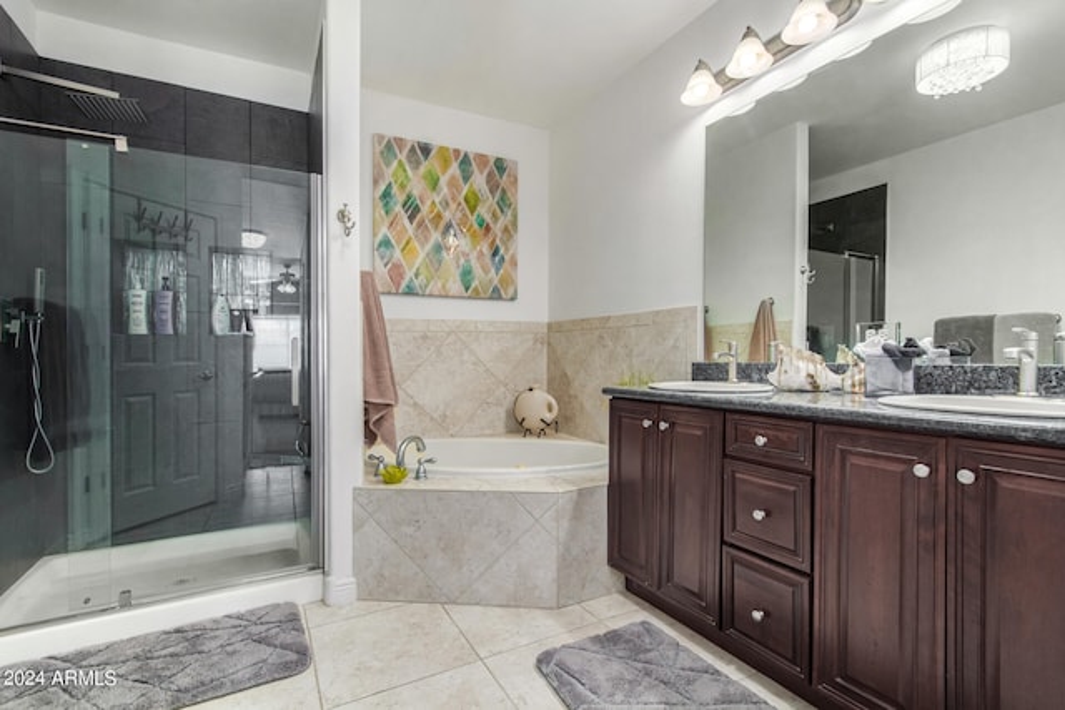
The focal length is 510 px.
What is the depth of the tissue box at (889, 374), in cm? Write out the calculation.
Endpoints: (864, 374), (914, 374)
Physical size ≈ 15.9 cm
Size in pixels = 914 − 864 = 50 px
Distance = focal length × physical size / size in pixels = 510 × 15.9 / 50 = 162.2 cm
